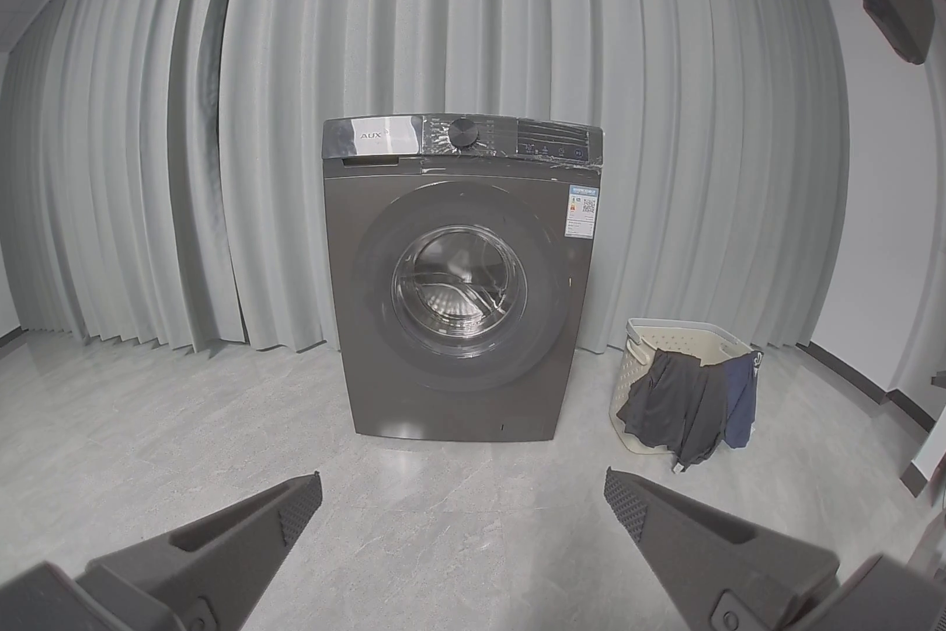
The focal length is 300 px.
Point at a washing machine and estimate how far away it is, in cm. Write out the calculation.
Location: (462, 281)
Endpoints: (331, 274), (587, 281)
Apparent size = √((587 − 331)² + (281 − 274)²) = 256 px
True size ≈ 58.0 cm
Distance from the camera = focal length × true size ÷ apparent size = 300 × 58.0 ÷ 256 = 68.0 cm
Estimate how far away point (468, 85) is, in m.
0.926
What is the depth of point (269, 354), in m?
1.296
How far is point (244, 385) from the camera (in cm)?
105.2
